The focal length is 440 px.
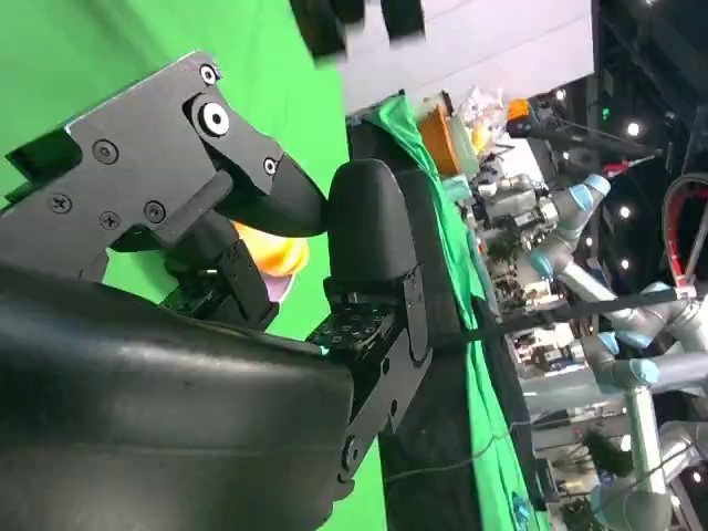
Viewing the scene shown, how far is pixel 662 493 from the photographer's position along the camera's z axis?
0.997 meters

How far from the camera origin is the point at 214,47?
42.4 centimetres

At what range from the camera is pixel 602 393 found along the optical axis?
106.9 centimetres

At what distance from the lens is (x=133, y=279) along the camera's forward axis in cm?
28.1

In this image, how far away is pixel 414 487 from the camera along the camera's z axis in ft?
2.820

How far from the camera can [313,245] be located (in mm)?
531

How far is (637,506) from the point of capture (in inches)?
39.38

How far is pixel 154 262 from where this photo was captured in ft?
0.988
